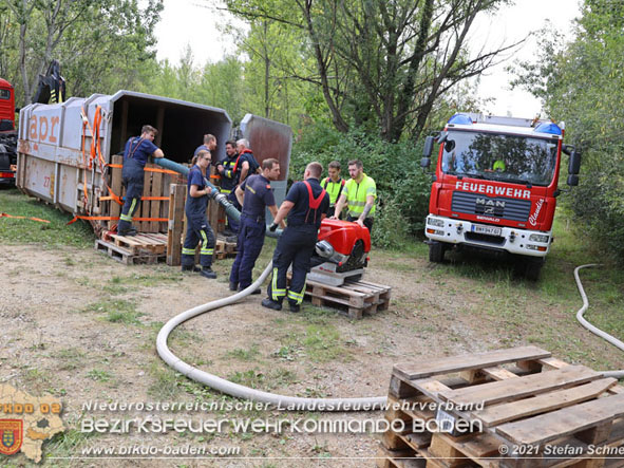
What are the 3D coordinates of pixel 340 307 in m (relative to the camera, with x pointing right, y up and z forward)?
(0.36, -0.94, 6.61)

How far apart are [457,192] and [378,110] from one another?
21.9 feet

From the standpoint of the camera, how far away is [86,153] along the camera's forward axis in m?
8.72

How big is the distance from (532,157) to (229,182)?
209 inches

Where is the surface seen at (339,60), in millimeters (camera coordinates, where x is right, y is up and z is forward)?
(808, 5085, 15336)

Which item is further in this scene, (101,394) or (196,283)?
(196,283)

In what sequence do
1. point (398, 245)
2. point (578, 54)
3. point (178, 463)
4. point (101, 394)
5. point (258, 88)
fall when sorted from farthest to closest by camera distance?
point (258, 88) > point (578, 54) > point (398, 245) > point (101, 394) > point (178, 463)

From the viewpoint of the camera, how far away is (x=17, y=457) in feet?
9.62

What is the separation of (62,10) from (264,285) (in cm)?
1700

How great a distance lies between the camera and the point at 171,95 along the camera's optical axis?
36947 millimetres

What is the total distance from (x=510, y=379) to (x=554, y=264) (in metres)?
9.88

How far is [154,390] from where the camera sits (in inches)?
152

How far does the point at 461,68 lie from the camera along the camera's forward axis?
48.7 ft

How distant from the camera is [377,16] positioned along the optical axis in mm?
14334

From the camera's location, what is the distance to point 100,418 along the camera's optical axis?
11.1 feet

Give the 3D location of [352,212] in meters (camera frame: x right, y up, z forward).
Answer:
(0.63, 0.33, 8.20)

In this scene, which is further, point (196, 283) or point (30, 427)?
point (196, 283)

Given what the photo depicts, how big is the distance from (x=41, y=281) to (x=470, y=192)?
6807 mm

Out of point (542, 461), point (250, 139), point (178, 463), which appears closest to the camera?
point (542, 461)

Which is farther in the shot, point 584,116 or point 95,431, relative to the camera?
point 584,116

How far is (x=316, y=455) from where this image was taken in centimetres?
330

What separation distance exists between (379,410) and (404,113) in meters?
12.5

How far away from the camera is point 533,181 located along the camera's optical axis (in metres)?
8.90
